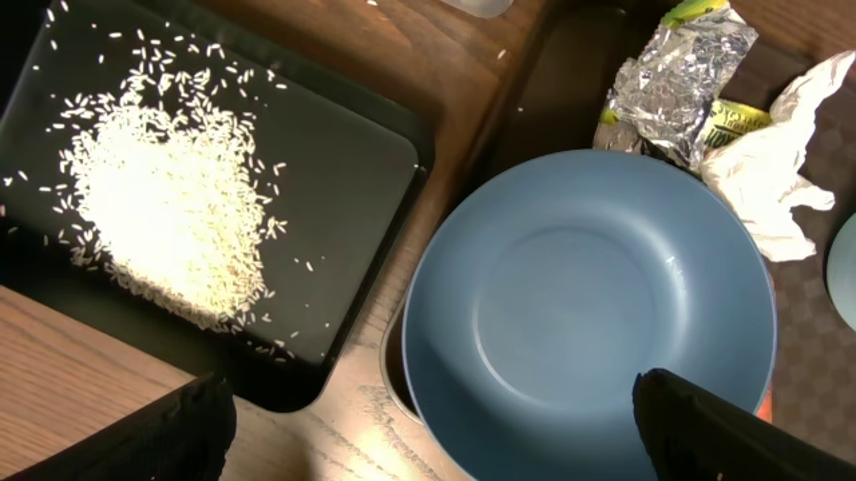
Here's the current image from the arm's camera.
If the gripper shifted slightly right, as seen from its camera, would its distance to the foil ball at (x=669, y=80) become smaller or larger? -> smaller
If the photo were rotated 180 degrees, which side would the dark blue plate at (x=590, y=307) end up on, left or right? -> left
Would a small move of the gripper to the camera's right take it farther from the tissue at (x=777, y=175)? -> no
